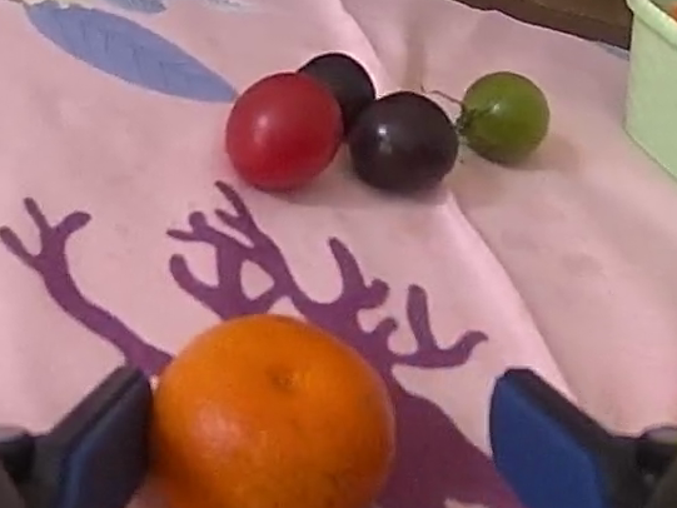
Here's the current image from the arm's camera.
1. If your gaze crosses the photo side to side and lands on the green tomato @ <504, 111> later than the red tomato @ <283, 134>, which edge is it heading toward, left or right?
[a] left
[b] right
b
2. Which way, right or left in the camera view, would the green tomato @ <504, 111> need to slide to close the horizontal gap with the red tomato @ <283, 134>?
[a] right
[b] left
b
